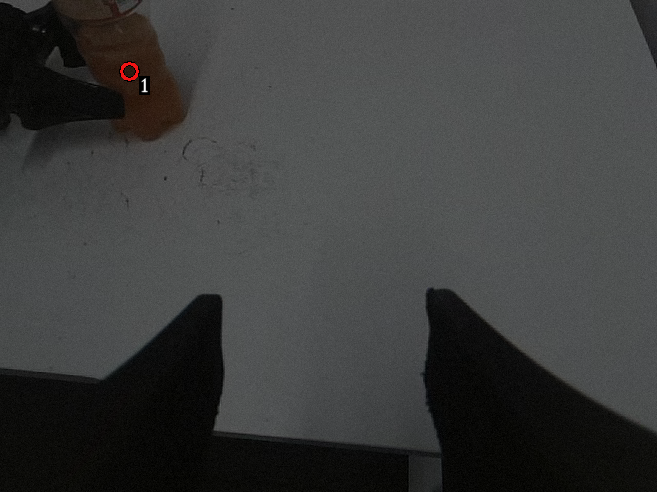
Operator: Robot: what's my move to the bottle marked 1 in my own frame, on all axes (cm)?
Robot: left 13.1 centimeters, then up 2.6 centimeters, then forward 27.0 centimeters
